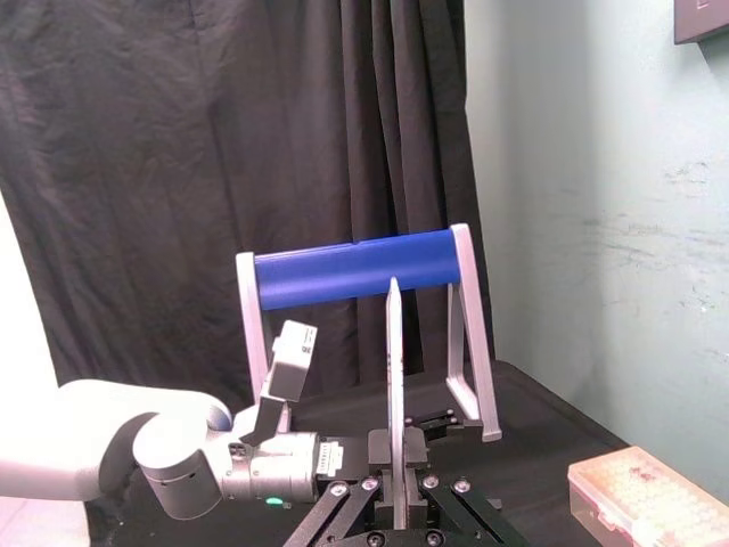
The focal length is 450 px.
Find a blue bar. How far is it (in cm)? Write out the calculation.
Pixel: (350, 270)
Edges: (257, 283), (456, 256)
Apparent size = sqrt((456 - 257)^2 + (283 - 256)^2) = 201 px
Physical size: about 25.7 cm
Distance = focal length * physical size / apparent size = 450 * 25.7 / 201 = 57.5 cm
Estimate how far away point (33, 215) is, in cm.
134.0
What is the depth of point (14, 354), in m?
1.408
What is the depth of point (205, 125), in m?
1.207
